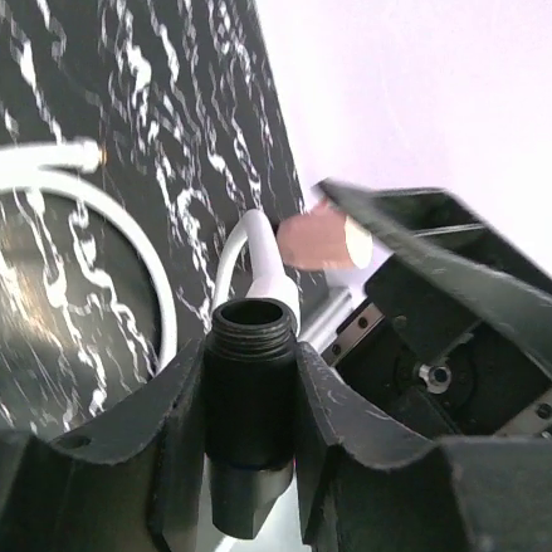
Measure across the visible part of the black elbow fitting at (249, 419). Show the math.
Real size ≈ 6.8 cm
Edges: (249, 299), (249, 537)
Size in the image = 537 - 299 = 238 px
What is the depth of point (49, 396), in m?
0.395
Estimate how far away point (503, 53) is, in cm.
60.4
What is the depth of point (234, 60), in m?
0.624
